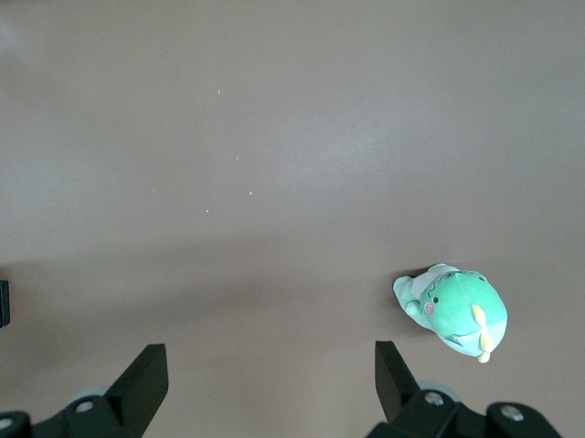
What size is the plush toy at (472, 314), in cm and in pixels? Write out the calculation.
Physical size ≈ 14.4 cm
Endpoints: (419, 276), (502, 337)
Size in pixels = sqrt((502 - 419)^2 + (337 - 276)^2) = 103 px
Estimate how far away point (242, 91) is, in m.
0.588
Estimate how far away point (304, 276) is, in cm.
62.1
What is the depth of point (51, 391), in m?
0.640
